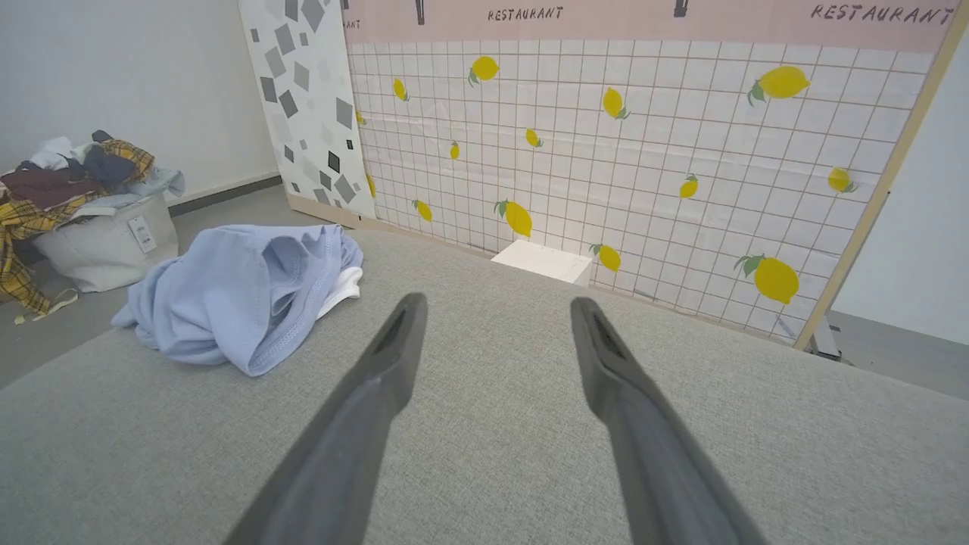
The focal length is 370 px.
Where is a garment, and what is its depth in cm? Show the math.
Pixel: (223, 305)
Edge pixels: (197, 237), (290, 353)
Span in the image = sqrt((290 - 197)**2 + (353 - 237)**2) = 149 px
Physical span ~ 13.2 cm
Distance = focal length * physical span / span in the image = 370 * 13.2 / 149 = 32.8 cm
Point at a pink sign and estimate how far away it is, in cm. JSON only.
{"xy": [654, 20], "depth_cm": 67.3}
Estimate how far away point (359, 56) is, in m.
1.062
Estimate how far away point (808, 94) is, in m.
0.601
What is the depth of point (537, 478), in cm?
22.7
